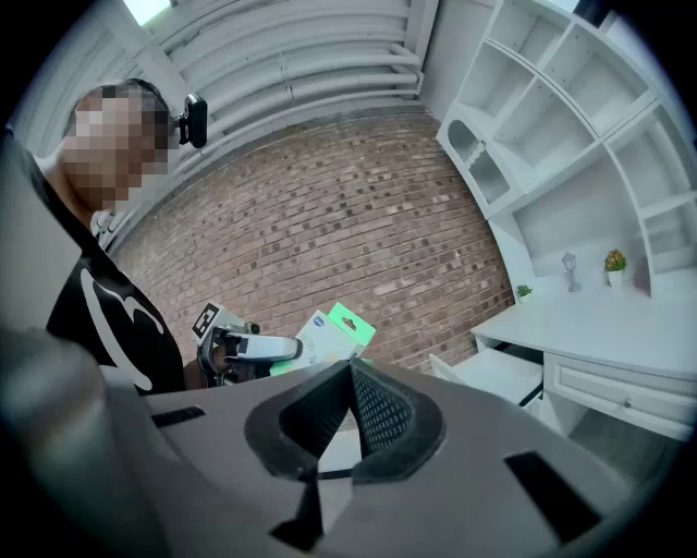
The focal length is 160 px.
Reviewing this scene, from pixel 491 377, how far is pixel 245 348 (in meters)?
0.848

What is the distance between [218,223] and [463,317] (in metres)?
1.652

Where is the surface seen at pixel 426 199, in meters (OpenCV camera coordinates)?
(0.465, -0.477, 0.902)

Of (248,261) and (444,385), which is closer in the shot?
(444,385)

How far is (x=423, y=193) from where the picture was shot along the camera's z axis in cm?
90.8

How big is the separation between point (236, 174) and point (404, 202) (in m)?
1.211

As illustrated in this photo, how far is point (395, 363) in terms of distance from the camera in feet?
2.609

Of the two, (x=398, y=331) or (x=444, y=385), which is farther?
(x=398, y=331)

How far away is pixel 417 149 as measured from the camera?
0.954 metres

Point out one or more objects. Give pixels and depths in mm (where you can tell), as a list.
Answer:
- drawer [496, 376]
- pack [331, 329]: 186 mm

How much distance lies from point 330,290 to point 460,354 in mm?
819

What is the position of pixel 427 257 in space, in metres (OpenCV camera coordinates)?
(0.426, -0.111, 0.858)

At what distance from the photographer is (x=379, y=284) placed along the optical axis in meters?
0.846

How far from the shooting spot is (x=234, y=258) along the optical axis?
0.884 m

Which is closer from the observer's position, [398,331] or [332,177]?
[398,331]

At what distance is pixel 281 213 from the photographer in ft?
2.984

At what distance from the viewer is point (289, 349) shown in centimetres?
17.2

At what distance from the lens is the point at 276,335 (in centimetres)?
82.8
